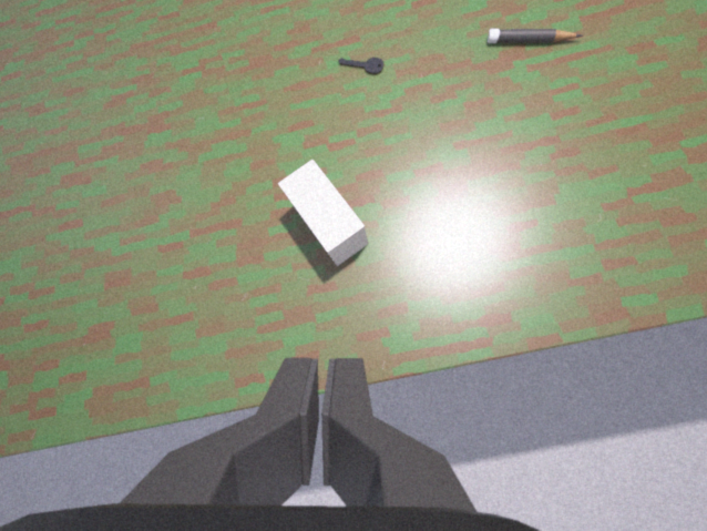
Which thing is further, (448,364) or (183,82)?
(183,82)

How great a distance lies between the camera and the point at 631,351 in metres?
0.939

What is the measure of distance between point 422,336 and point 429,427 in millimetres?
754

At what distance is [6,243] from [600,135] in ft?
2.063

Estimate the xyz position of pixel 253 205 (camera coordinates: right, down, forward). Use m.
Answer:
(-0.103, -0.062, 0.366)

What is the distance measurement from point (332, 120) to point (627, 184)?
0.289 meters

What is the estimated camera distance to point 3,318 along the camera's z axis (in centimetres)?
36.9

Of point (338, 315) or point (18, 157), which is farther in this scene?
point (18, 157)

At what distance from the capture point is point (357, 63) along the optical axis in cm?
39.0

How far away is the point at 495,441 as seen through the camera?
92.5 centimetres

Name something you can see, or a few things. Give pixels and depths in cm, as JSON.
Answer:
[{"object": "marker", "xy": [529, 36], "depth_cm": 36.4}, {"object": "block", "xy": [325, 212], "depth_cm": 30.2}, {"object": "key", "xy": [367, 64], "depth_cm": 38.8}]

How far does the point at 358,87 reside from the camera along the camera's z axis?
0.386 metres

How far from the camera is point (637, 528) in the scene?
33.23 inches

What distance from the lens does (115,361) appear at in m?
0.342

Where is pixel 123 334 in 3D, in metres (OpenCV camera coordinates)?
(-0.225, 0.067, 0.348)

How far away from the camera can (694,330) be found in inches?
36.74

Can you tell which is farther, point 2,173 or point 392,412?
point 392,412

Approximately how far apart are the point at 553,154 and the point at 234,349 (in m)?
0.354
